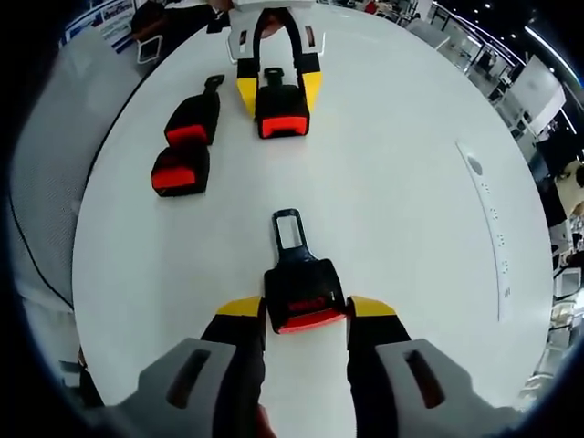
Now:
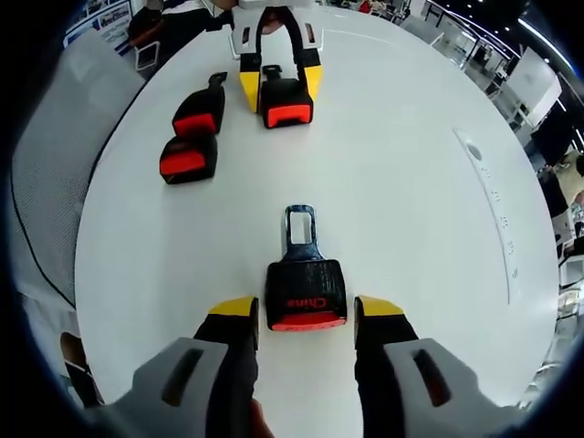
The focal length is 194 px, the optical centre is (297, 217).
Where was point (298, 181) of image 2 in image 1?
[292, 195]
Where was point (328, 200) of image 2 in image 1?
[321, 216]
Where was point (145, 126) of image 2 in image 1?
[141, 129]
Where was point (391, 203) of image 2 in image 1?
[385, 219]
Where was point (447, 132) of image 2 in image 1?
[448, 142]
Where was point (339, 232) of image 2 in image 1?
[331, 249]
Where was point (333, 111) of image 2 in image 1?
[332, 120]
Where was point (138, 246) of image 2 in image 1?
[134, 255]
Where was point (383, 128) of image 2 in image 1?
[383, 138]
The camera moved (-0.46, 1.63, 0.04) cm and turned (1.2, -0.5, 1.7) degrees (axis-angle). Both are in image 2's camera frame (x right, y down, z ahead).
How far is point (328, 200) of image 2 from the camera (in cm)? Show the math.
Match in image 1: (321, 216)
Lens distortion: small
Corrected for the turn = (321, 216) rotated by (-1.2, 0.5, -1.7) degrees = (323, 219)
Shift in y = 219 - 200 = 19 px
Pixels from centre = 219 - 217 = 2 px
Depth = (focal length * move down - pixels from centre * move ahead) / shift = (194 * 1.63 - 2 * 0.04) / 19 = (316.22 - 0.08) / 19 = 316.14 / 19 = 16.6 cm
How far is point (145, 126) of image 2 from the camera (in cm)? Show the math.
Match in image 1: (141, 129)
Lens distortion: too large to triangulate
Depth by eye ~ 18.2 cm
